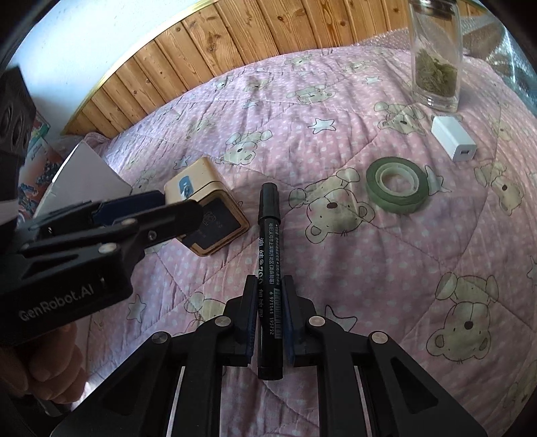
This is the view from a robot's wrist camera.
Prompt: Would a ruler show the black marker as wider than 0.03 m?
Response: No

